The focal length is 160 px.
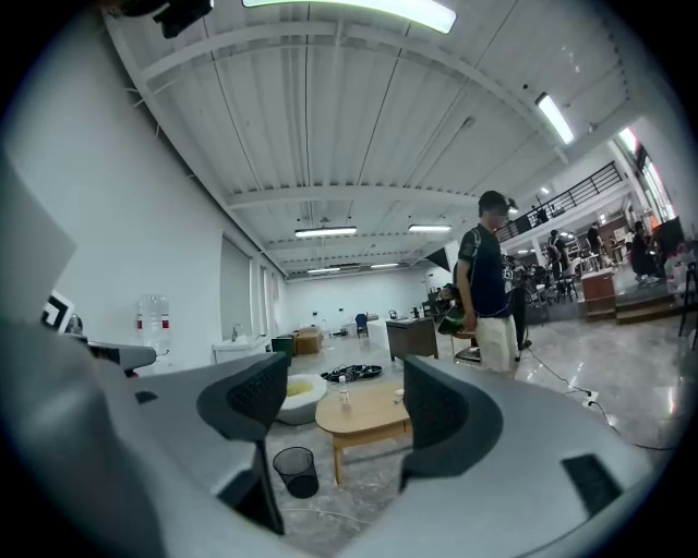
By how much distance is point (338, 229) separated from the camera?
301.1 centimetres

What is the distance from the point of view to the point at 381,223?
3.69 m

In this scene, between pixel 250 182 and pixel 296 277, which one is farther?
pixel 296 277

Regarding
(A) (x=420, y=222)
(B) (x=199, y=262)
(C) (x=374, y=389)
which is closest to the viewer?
(C) (x=374, y=389)

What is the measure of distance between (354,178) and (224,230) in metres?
2.19

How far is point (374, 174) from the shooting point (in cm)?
216.6

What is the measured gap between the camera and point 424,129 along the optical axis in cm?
141.3

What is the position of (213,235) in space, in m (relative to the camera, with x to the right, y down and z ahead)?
(-1.842, -0.538, 1.878)

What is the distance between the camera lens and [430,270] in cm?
593.3

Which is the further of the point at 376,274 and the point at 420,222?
the point at 376,274

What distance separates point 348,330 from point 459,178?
18.021 ft

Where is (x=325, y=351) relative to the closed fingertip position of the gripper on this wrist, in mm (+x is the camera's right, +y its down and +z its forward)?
(-560, 2021, 4077)

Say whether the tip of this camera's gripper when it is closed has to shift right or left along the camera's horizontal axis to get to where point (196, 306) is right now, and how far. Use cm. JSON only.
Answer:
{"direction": "left", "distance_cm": 165.4}

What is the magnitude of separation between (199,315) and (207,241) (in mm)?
957

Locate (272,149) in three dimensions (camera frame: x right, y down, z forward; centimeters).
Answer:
(-84.8, -142.9, 151.5)

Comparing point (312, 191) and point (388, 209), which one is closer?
point (312, 191)

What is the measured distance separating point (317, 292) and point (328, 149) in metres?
4.41

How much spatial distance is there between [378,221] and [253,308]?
3477 millimetres

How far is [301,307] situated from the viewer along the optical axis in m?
5.33

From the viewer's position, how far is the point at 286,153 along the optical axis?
1.60 m

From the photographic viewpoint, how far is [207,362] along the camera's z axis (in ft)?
4.62

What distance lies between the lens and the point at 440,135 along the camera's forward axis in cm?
147.9

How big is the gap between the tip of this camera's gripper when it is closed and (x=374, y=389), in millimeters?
1288

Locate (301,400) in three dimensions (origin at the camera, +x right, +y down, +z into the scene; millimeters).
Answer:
(-438, 1226, 1343)

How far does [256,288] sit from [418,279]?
5305 mm

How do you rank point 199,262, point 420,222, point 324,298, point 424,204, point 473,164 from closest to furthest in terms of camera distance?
1. point 199,262
2. point 473,164
3. point 424,204
4. point 420,222
5. point 324,298

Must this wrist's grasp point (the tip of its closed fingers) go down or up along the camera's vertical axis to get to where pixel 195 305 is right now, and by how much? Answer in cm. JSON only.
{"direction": "down", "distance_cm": 28.8}
